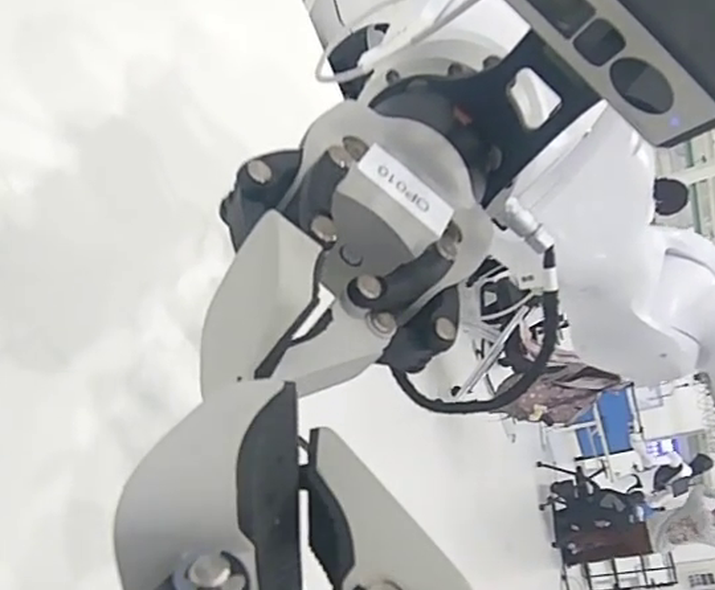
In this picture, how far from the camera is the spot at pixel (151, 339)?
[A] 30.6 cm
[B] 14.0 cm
A
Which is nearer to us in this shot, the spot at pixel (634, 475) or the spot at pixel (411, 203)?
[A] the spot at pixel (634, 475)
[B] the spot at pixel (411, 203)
B
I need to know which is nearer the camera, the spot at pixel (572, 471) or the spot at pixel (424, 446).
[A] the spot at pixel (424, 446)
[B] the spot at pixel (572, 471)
A
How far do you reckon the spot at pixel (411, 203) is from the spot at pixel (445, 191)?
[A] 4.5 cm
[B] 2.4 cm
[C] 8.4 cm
B
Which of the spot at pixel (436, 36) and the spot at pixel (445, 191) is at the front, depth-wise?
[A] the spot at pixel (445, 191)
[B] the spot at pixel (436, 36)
A
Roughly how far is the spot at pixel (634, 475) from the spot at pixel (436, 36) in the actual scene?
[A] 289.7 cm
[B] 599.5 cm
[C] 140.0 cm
B
